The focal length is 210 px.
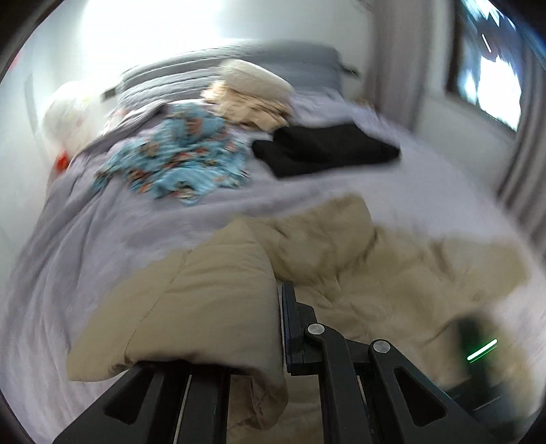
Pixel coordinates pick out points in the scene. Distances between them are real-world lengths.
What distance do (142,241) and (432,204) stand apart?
692 mm

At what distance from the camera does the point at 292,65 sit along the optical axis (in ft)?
3.779

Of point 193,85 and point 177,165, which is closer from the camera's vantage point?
point 177,165

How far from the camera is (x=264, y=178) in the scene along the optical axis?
494 millimetres

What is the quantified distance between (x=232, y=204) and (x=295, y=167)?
196 millimetres

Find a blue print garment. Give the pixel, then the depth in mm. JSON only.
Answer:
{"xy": [177, 161], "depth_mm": 485}

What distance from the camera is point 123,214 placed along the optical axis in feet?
1.318

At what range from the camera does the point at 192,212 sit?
377 mm

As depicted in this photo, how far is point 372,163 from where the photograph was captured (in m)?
0.578

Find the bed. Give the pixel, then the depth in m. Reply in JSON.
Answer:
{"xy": [102, 239], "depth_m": 0.350}

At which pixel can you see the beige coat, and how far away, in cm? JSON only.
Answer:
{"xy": [341, 273], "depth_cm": 27.9}

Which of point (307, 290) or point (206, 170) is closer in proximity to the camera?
point (307, 290)

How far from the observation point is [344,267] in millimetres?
280

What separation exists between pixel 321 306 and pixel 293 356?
0.182m

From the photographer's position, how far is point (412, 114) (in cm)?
122.2

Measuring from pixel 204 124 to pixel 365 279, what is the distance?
0.594 m

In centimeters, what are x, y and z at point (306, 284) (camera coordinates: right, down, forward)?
(4.3, 6.6, 26.6)

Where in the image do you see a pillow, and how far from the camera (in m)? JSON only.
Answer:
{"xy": [259, 79], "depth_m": 0.721}

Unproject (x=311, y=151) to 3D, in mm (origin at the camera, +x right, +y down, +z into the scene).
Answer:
(98, -214, 516)

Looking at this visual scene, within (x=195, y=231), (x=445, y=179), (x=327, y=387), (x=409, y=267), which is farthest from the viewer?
(x=445, y=179)

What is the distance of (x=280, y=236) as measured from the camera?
11.42 inches
